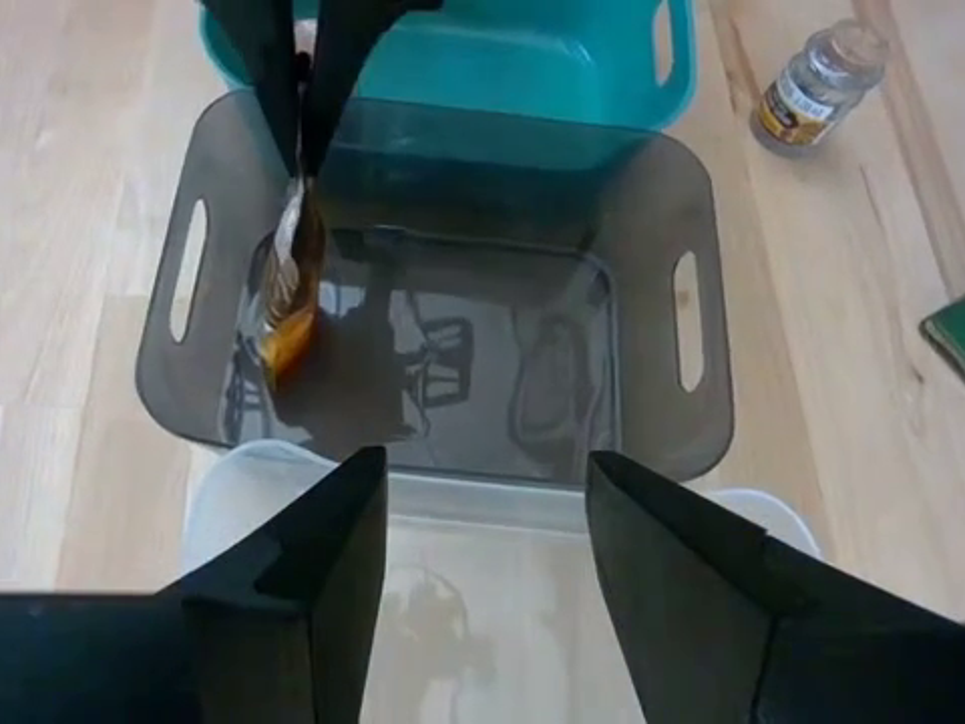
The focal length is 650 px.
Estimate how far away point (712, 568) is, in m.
0.067
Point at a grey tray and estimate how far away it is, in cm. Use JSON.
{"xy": [519, 222], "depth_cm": 32.5}
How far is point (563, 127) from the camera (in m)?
0.269
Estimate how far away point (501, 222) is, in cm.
32.5
